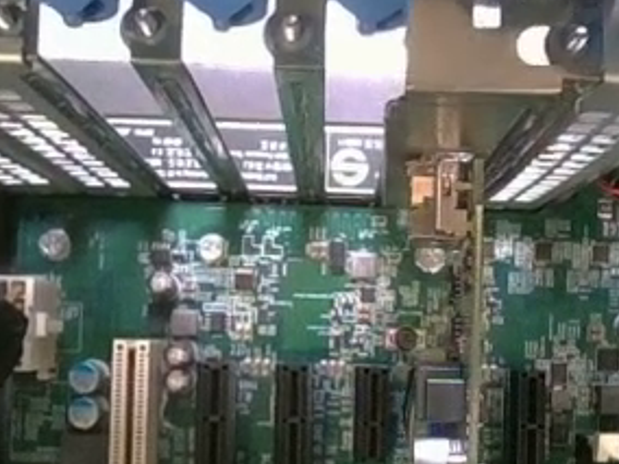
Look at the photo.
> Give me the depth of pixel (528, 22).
126 mm
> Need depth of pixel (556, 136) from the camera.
150 mm
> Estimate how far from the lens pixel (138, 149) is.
182 mm
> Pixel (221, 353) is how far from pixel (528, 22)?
132 mm
